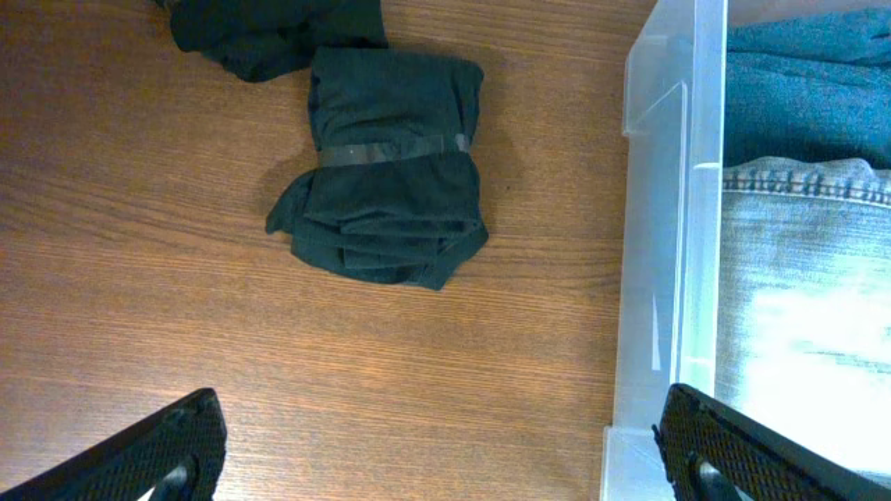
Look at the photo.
Input: fingertips—the black garment at pixel (x=382, y=220) distance?
1) 7.4 cm 2) 12.2 cm 3) 19.9 cm 4) 32.6 cm
Output: 3)
